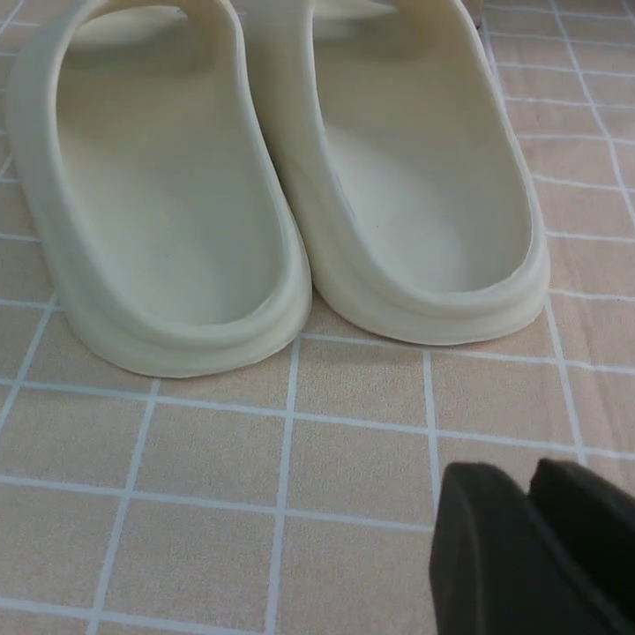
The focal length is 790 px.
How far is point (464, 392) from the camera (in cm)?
28.5
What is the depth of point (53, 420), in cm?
27.4
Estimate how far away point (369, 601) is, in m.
0.229
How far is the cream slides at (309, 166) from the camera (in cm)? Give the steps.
True span ≈ 19.9 cm
Opposite edges: (28, 201), (513, 141)
Apparent span = √((513 − 28)² + (201 − 141)²) = 489 px
Distance = focal length × true span / apparent span = 790 × 19.9 / 489 = 32.1 cm
